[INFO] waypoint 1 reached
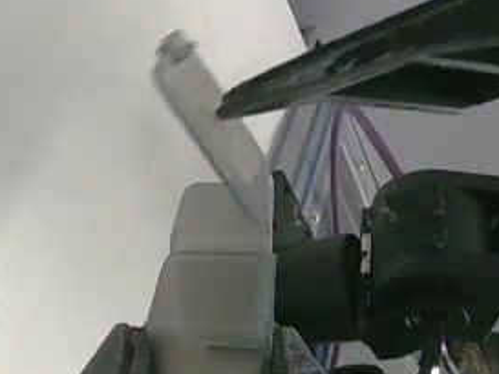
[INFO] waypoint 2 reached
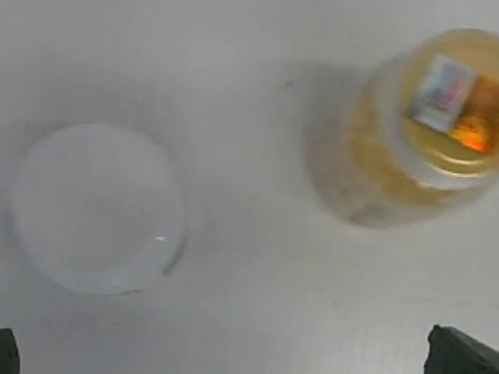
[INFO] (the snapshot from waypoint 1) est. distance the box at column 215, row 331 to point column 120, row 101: 23.6 centimetres
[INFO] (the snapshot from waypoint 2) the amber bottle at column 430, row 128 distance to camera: 18.4 centimetres
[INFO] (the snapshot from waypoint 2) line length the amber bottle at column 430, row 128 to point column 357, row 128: 3.3 centimetres
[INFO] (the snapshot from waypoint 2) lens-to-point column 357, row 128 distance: 21.4 centimetres
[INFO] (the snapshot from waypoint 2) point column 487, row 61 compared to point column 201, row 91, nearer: Point column 487, row 61
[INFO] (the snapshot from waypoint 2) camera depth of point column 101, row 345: 26.2 centimetres
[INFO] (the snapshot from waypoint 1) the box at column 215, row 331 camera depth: 12.4 centimetres
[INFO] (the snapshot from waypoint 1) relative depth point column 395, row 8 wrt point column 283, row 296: 24.6 centimetres
